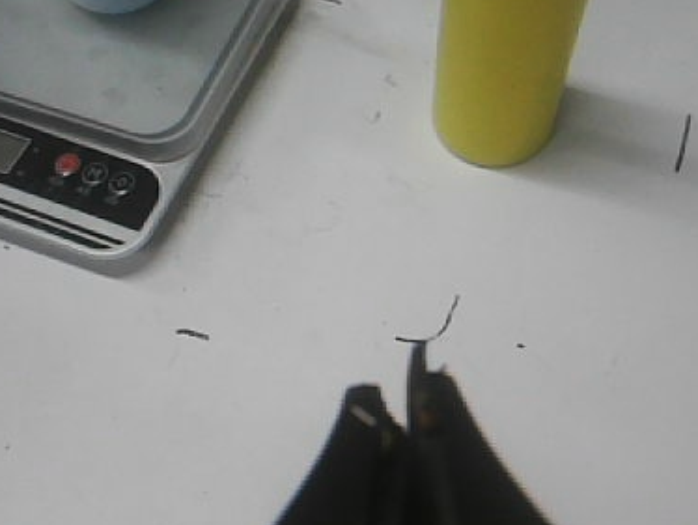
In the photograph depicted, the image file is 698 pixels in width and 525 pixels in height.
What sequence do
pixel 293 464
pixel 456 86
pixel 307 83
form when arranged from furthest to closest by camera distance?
pixel 307 83 > pixel 456 86 > pixel 293 464

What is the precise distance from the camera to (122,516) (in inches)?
15.06

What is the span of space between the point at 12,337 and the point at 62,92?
4.57 inches

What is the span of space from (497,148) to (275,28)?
0.149 m

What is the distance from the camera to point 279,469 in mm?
390

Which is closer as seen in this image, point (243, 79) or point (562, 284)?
point (562, 284)

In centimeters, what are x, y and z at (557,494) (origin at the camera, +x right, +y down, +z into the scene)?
(8.5, 9.4, 38.1)

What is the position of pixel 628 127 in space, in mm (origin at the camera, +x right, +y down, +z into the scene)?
(145, -70, 469)

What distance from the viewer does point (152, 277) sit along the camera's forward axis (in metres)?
0.433

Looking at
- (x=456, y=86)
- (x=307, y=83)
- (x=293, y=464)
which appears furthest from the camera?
(x=307, y=83)

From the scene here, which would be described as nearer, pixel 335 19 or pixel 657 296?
pixel 657 296

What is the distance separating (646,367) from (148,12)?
11.60 inches

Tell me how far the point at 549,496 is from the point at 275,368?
0.128 meters

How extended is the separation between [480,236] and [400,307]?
5.4 centimetres

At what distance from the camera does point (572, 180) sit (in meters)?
0.454

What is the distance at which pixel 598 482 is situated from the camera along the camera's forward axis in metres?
0.383

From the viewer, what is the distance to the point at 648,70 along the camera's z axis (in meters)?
0.487

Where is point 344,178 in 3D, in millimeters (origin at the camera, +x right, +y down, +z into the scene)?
(-2, -42, 457)

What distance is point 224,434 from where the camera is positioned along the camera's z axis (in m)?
0.397

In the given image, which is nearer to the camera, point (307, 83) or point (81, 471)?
point (81, 471)

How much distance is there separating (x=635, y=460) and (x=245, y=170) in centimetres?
22.6

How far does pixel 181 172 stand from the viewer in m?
0.436

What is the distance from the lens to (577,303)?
16.58 inches
